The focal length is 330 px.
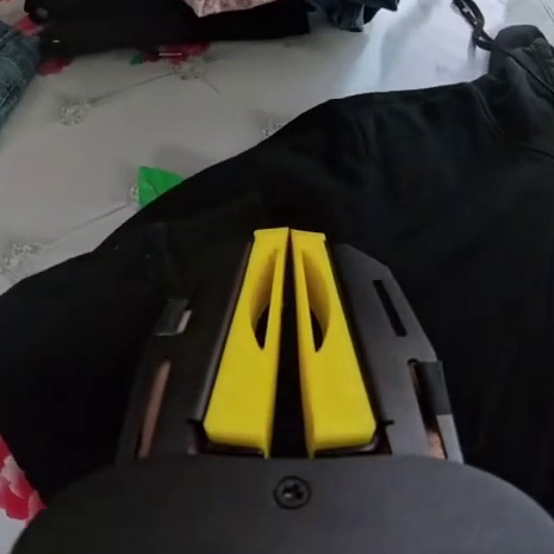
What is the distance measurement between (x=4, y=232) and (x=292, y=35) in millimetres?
343

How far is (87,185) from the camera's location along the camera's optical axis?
0.243 meters

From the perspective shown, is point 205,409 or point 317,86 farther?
point 317,86

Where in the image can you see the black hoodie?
(462, 247)

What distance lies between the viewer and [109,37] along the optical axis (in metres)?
0.247

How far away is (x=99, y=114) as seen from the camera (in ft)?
0.838

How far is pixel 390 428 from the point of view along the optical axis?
64mm

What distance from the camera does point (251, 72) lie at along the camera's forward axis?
283mm

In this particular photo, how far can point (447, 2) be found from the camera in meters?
0.362

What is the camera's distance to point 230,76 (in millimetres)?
278

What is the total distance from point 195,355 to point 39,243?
9.10 inches

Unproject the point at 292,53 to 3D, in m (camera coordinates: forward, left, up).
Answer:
(0.294, -0.013, 0.230)

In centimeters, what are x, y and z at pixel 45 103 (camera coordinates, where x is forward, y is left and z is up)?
(25.0, 22.9, 15.8)

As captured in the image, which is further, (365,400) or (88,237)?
(88,237)

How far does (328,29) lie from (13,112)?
1.155 feet

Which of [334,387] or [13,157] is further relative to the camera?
[13,157]

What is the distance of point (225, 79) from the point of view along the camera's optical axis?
0.277 m
